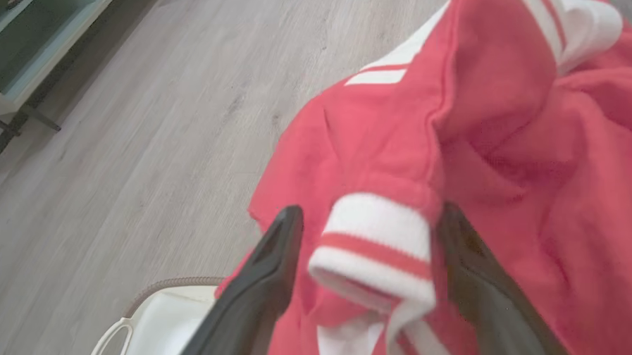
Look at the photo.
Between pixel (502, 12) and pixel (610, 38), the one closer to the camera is pixel (502, 12).
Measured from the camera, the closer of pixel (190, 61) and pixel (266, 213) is pixel (266, 213).
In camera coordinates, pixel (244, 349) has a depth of 6.7 cm.
